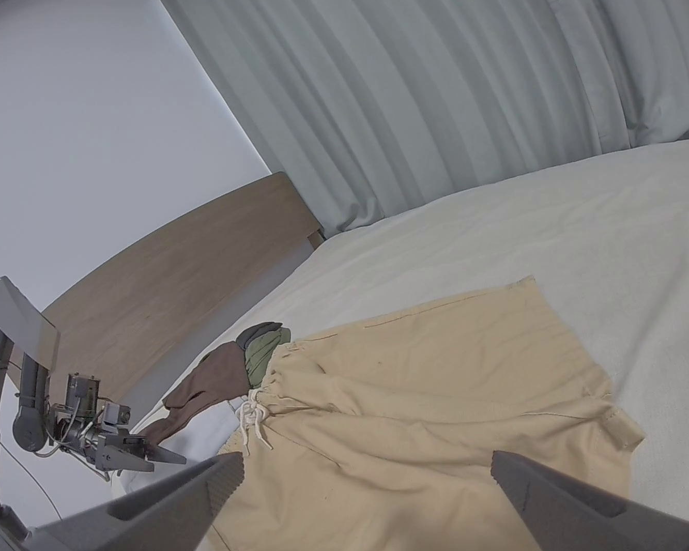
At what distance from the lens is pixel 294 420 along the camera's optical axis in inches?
12.21

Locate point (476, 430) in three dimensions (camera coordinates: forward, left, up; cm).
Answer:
(14.0, -8.4, -9.7)

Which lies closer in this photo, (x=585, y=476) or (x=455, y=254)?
(x=585, y=476)

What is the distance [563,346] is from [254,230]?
127.6cm

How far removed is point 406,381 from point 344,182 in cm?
120.1

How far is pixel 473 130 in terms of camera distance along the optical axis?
3.061 ft

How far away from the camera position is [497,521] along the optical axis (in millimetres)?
116

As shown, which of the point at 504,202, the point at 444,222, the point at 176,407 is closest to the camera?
the point at 176,407

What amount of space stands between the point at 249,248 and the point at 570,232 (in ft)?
3.891

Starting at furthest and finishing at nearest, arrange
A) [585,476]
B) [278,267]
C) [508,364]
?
1. [278,267]
2. [508,364]
3. [585,476]

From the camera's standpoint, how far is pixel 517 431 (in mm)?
122

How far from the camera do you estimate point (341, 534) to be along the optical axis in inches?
6.27

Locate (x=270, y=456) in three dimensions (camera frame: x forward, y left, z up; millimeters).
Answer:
(290, 101, -227)

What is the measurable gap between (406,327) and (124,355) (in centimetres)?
94.2

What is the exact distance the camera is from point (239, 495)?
244 mm

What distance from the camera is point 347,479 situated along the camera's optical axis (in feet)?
0.687

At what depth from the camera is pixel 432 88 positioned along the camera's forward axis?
0.918 m

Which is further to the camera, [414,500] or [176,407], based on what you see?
[176,407]

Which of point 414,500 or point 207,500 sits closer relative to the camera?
point 207,500

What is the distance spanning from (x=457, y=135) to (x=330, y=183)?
0.655 meters

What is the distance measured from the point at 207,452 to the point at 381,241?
0.798 meters

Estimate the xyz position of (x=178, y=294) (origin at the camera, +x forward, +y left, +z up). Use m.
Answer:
(0.947, 0.641, -0.056)

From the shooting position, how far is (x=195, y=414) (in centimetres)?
43.0
